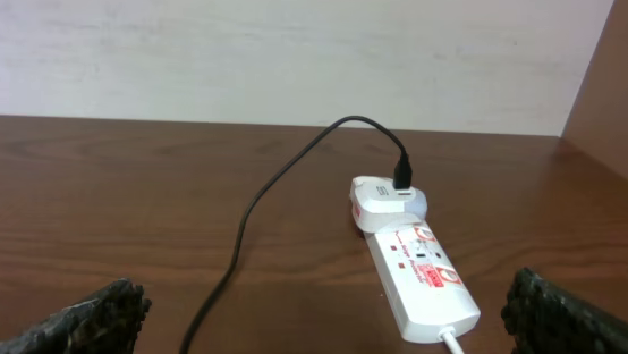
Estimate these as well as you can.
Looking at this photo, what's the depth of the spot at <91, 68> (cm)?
53.9 cm

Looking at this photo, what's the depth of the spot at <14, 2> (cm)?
48.9 cm

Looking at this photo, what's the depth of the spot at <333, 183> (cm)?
47.7 cm

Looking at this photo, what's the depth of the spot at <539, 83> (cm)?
64.3 cm

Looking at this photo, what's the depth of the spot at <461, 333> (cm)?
28.2 cm

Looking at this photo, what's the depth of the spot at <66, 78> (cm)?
54.2 cm

